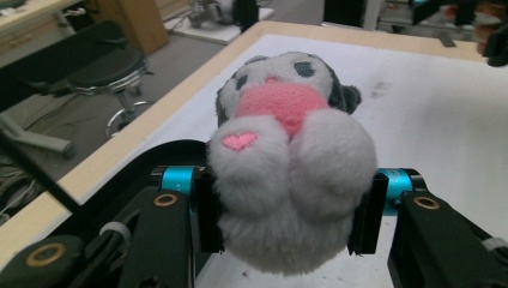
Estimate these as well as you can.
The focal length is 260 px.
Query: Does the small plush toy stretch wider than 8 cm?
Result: No
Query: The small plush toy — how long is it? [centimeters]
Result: Roughly 7 cm
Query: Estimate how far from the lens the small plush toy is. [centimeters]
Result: Roughly 6 cm
